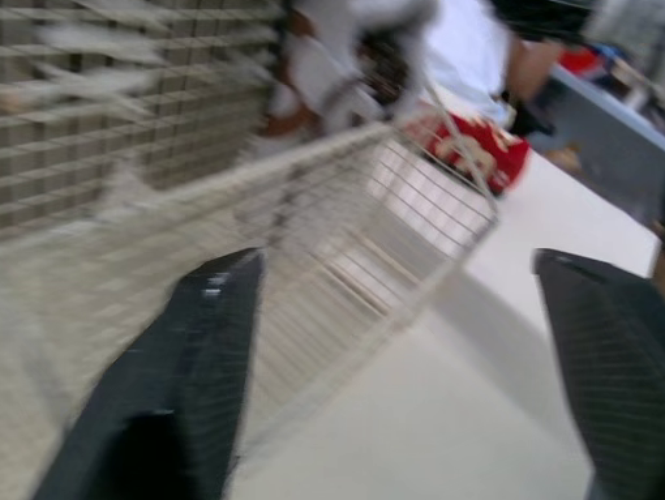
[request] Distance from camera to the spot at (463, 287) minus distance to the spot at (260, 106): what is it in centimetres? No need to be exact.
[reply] About 11 centimeters further away.
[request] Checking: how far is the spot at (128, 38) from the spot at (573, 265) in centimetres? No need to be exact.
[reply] It's about 19 centimeters.
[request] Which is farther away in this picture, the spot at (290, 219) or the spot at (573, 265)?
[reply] The spot at (290, 219) is deeper.
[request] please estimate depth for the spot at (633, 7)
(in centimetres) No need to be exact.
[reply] Close to 30 centimeters.
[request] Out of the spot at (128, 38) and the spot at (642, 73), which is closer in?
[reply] the spot at (128, 38)
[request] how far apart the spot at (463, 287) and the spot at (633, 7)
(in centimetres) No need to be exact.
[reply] approx 23 centimeters
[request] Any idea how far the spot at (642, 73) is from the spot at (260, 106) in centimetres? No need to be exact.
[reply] The distance is about 26 centimeters.
